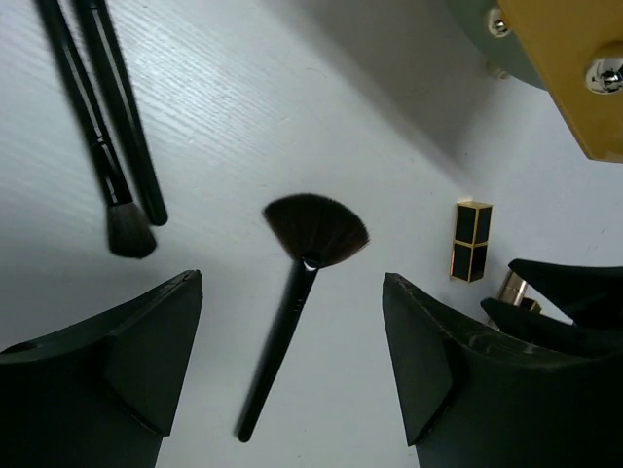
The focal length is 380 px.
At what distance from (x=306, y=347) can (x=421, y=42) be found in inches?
9.91

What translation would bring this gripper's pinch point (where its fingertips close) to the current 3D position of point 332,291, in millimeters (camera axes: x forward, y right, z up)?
(152, 28, -25)

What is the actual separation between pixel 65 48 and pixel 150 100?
0.042 meters

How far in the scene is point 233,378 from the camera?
272 mm

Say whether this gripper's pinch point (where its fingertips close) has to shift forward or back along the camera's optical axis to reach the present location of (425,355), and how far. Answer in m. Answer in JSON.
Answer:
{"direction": "back", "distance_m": 0.055}

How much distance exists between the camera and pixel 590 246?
0.539 metres

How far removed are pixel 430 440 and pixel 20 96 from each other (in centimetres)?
21.5

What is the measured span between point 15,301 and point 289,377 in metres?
0.189

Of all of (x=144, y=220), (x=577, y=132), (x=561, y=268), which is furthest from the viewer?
(x=561, y=268)

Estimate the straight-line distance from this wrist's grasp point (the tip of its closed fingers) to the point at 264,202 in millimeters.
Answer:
113

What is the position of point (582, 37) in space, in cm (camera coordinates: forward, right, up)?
(18.0, 13.2, 9.5)

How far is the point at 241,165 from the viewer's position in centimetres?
23.8

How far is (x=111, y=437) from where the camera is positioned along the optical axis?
0.271 ft

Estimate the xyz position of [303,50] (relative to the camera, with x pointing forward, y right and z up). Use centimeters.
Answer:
(24.2, -0.1, 11.9)

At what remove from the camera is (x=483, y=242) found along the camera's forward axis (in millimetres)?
358

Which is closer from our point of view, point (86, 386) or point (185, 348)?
point (86, 386)

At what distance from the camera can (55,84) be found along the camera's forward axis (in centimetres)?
18.0

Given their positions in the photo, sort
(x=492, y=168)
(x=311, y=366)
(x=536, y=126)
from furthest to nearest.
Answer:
(x=536, y=126) > (x=492, y=168) > (x=311, y=366)

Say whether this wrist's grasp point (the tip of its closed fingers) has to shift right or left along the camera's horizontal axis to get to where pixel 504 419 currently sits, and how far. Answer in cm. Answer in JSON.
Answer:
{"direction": "right", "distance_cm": 3.7}

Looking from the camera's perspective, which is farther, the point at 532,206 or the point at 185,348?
the point at 532,206

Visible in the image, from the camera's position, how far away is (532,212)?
43.4 centimetres

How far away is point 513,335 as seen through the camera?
1.069ft

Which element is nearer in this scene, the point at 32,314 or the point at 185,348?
the point at 185,348

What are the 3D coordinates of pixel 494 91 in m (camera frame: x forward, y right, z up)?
(0.349, 0.175, 0.135)

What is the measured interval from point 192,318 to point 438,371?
0.088 m

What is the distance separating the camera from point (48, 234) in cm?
19.3

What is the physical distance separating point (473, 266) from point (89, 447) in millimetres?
350
